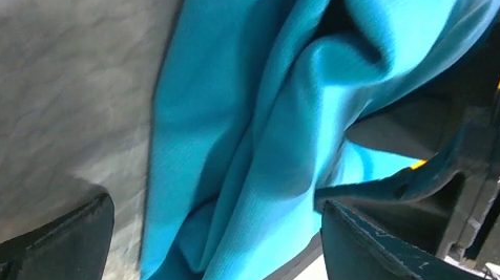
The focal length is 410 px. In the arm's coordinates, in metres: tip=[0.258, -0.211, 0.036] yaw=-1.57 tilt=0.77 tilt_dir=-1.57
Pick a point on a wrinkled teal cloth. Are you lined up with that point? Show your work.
Wrinkled teal cloth: at (323, 9)
Going straight down, the gripper lands at: (181, 176)
Offset right in the image ≈ 0.048 m
Offset up in the image ≈ 0.059 m
Image right, in the arm's axes = (cos(yaw), sin(yaw)) = (cos(-1.57), sin(-1.57)) = (0.001, -1.000)
Image up, in the arm's axes = (-sin(yaw), cos(yaw)) = (1.000, 0.001)
Move = offset right × image right + offset up × image up = 0.048 × (0.001, -1.000) + 0.059 × (1.000, 0.001) = (0.059, -0.048) m
New position = tip + move = (0.258, -0.211) + (0.059, -0.048) = (0.317, -0.259) m
Length of the move = √(0.059² + (-0.048)²) = 0.076 m
Lined up (within 0.02 m)? 0.076 ≥ 0.02, so no
